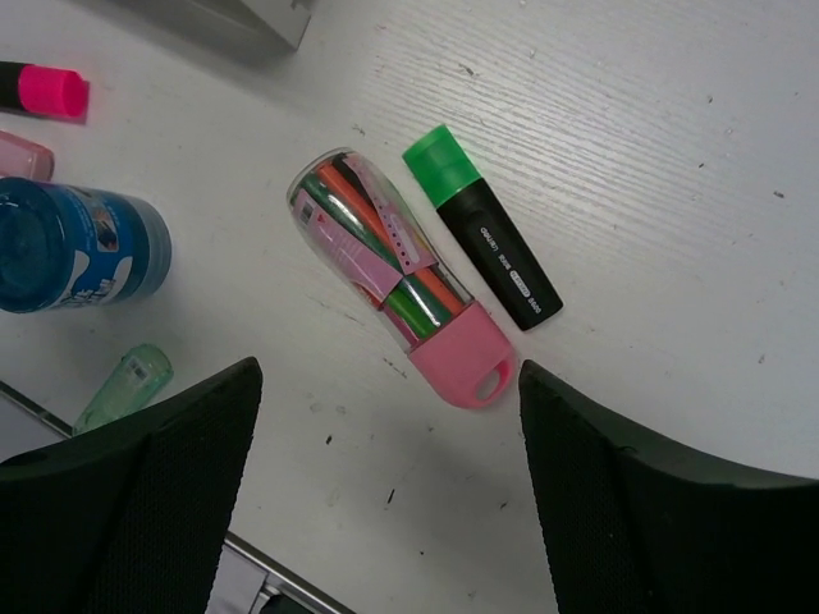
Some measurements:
Measured across, the black marker at 470,210 comes to 26 millimetres.
The overall length of the black marker at 470,210 works out to 104 millimetres.
Measured from the camera, the black marker at 470,210 is 235 millimetres away.
